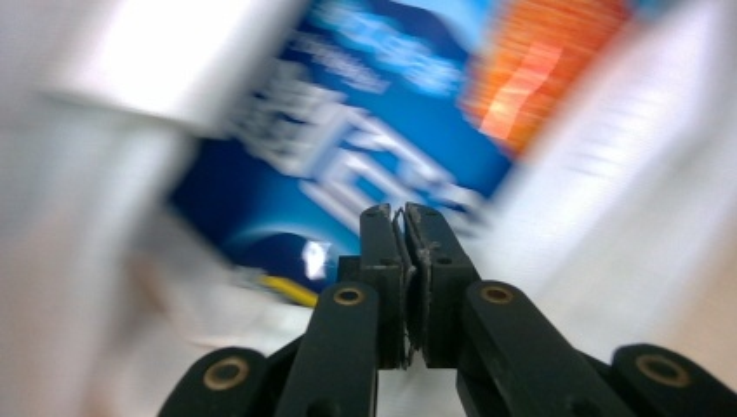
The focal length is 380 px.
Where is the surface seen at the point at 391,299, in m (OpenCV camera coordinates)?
(0.005, 0.019, 0.077)

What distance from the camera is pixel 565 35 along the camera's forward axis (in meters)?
0.13

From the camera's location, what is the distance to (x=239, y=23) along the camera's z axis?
138 mm

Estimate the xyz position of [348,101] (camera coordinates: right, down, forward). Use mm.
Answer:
(-7, -40, 142)

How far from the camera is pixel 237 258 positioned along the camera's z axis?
145 millimetres

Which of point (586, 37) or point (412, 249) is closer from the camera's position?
point (412, 249)

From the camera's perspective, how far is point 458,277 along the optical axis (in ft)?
0.24

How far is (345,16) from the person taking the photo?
0.14m

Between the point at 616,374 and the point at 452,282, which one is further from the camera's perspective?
the point at 452,282

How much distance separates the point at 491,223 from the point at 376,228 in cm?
6.0

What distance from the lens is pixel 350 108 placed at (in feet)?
0.47

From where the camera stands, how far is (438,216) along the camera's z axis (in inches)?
3.88

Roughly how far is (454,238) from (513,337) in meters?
0.03

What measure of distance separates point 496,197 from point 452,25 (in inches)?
2.59

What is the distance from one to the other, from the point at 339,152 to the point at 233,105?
46 mm

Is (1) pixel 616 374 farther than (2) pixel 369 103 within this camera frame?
No

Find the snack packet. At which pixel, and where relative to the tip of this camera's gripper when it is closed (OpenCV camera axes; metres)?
(365, 138), offset (-0.011, -0.033, 0.028)

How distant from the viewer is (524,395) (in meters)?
0.05
